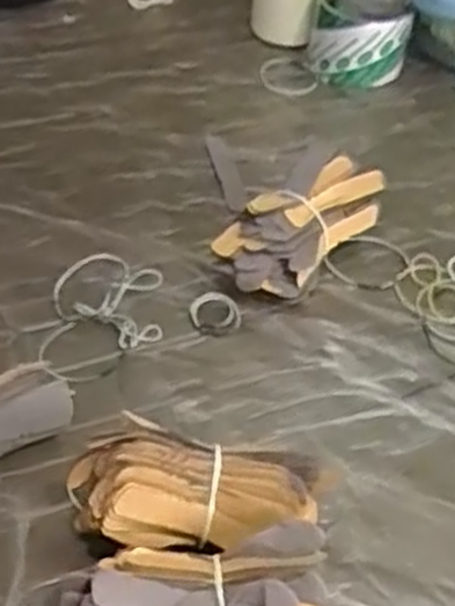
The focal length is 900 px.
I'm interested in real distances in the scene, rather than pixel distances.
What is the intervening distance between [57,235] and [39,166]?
81 millimetres

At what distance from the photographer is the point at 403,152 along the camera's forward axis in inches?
28.49

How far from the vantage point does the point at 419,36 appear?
0.809 metres

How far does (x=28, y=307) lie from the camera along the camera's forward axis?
566 mm

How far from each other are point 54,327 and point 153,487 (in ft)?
0.565

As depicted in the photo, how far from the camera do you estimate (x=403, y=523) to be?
18.63 inches

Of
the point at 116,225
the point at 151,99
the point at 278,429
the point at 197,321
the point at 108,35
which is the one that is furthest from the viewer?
the point at 108,35

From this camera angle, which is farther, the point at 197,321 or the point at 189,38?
the point at 189,38

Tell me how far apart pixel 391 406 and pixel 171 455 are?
0.161m

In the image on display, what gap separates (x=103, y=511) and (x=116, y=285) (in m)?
0.192

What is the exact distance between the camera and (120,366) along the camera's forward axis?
0.534 metres

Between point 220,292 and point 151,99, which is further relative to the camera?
point 151,99

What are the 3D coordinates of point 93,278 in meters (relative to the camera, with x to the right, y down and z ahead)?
(-0.088, -0.016, 0.586)

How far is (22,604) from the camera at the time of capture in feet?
1.383

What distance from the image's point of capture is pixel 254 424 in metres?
0.515

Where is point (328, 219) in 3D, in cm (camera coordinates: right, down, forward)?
(6.4, -5.3, 59.1)

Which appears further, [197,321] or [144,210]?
[144,210]

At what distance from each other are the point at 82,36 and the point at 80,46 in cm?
1.9

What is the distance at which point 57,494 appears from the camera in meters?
0.467

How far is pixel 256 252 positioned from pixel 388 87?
29.2 centimetres

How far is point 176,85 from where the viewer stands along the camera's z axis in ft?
2.486

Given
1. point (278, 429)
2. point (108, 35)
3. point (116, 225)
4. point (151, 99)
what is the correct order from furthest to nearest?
point (108, 35)
point (151, 99)
point (116, 225)
point (278, 429)

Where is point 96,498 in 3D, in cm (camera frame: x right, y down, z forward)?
(-6.3, 9.3, 42.3)
